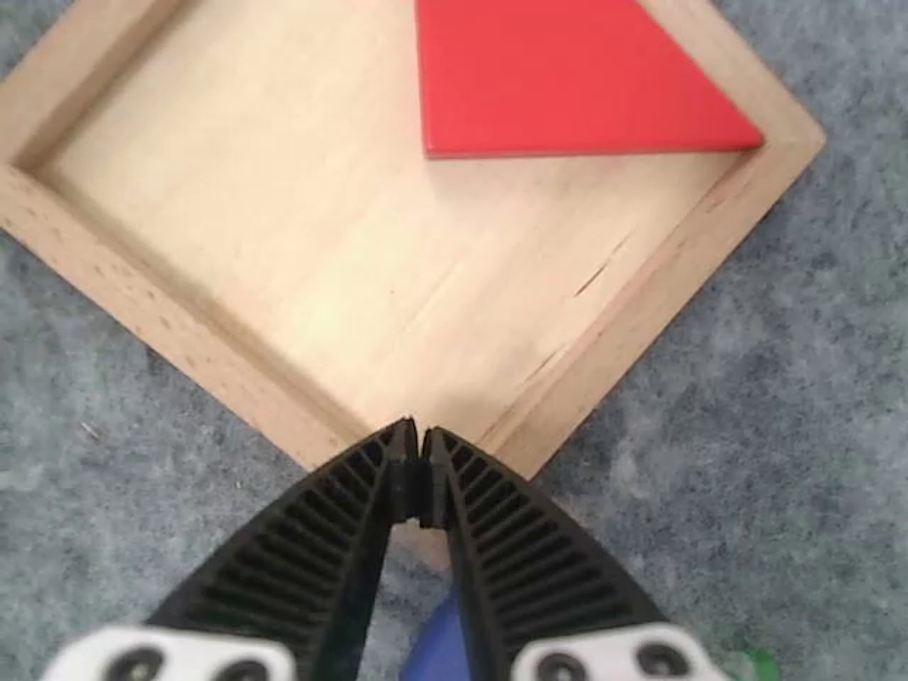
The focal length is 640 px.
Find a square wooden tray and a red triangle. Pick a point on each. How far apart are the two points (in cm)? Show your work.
Square wooden tray: pixel (216, 166), depth: about 12.6 cm
Red triangle: pixel (525, 77), depth: about 12.4 cm
Difference in the image plane: about 6.3 cm
Depth difference = 12.6 - 12.4 = 0.2 cm
Total distance = sqrt(difference in the image plane^2 + depth difference^2) = sqrt(6.3^2 + 0.2^2) = 6.3 cm
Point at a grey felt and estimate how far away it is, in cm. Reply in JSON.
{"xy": [739, 471], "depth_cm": 14.9}
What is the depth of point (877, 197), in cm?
14.6
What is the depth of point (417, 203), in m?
0.13
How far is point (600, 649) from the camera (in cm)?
7.2
